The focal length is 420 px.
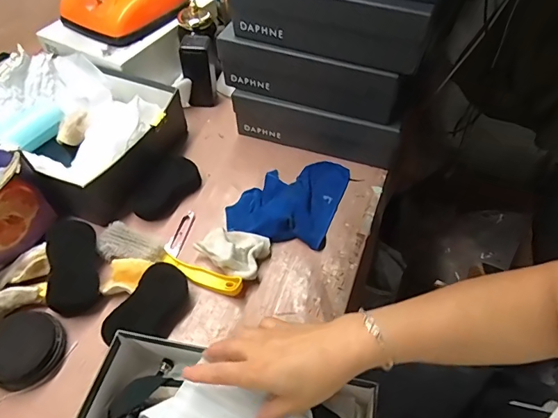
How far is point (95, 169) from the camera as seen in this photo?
0.624 meters

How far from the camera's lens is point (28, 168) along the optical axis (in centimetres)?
60.2

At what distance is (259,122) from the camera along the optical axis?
76.0 centimetres

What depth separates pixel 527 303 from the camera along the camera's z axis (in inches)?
13.96

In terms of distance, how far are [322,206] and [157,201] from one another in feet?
0.882

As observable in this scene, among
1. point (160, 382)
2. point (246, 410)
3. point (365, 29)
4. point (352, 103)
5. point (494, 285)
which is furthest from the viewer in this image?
point (352, 103)

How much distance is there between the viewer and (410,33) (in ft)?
1.776

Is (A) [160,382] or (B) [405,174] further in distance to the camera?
(B) [405,174]

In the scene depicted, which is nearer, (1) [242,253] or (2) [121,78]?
(1) [242,253]

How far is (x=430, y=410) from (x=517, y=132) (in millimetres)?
761

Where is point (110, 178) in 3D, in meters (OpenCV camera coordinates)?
(-0.259, -0.047, 0.657)

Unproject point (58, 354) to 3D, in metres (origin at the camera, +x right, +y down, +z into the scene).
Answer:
(-0.283, 0.187, 0.553)

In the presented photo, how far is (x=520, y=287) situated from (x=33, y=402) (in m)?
0.561

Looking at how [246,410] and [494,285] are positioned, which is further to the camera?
[246,410]

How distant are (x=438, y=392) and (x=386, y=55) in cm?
44.1

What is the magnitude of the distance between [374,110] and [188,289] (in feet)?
1.288

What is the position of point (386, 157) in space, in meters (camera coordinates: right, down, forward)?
(0.183, -0.089, 0.711)

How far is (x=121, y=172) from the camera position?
66.1cm

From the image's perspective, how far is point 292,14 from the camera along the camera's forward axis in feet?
1.963

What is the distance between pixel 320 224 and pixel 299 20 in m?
0.305

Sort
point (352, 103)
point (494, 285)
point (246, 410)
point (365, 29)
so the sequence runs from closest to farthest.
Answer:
1. point (494, 285)
2. point (246, 410)
3. point (365, 29)
4. point (352, 103)

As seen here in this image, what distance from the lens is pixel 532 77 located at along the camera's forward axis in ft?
3.035

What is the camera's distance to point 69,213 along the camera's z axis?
67.4cm
